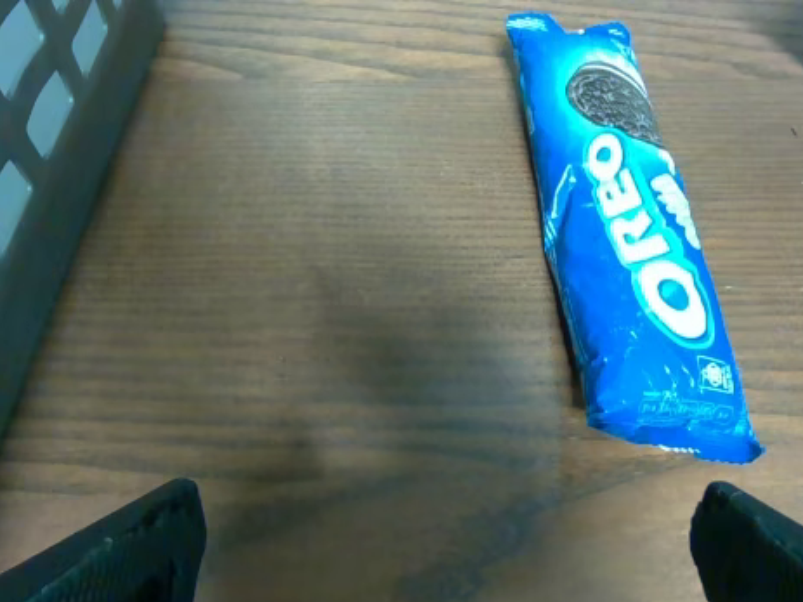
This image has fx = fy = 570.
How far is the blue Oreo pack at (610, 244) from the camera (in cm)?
20.0
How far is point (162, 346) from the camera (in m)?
0.191
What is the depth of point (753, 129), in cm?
26.2
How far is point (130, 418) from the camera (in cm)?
17.9
